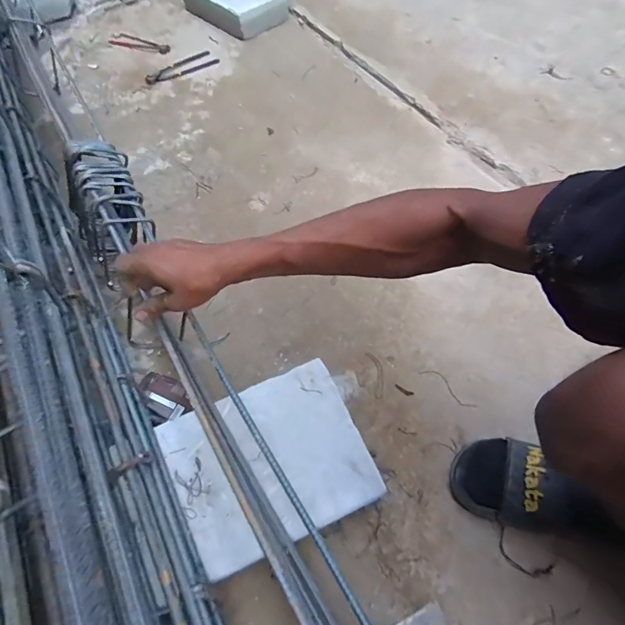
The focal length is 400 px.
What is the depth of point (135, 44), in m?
1.211
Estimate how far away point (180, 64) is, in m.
1.133
